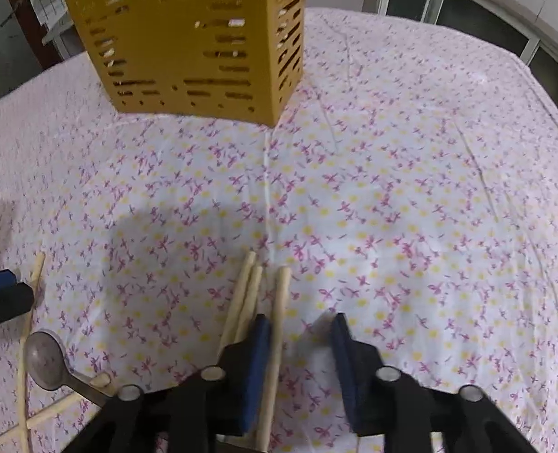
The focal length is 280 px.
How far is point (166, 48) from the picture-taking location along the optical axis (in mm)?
142

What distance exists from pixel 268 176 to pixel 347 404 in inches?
4.95

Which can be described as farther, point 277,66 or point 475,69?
point 475,69

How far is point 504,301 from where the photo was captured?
4.66 inches

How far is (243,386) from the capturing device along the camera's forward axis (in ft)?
0.240

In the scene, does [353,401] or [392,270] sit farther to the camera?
[392,270]

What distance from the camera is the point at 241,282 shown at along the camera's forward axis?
0.134m

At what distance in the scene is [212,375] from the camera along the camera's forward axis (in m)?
0.075

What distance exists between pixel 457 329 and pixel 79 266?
0.223 metres

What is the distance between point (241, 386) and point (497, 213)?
0.585 ft

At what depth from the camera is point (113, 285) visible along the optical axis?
13.9 cm

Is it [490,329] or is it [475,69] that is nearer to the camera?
[490,329]

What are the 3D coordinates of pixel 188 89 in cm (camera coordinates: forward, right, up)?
(17.1, -6.3, 9.5)

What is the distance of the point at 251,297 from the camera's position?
130 mm

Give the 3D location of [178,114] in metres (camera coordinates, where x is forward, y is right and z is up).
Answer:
(0.196, -0.078, 0.087)

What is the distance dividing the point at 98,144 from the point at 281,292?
191 millimetres

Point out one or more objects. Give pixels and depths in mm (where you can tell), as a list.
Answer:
- yellow slotted utensil holder (197, 39): 134 mm
- metal spoon (44, 366)

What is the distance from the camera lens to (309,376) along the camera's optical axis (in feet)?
0.372
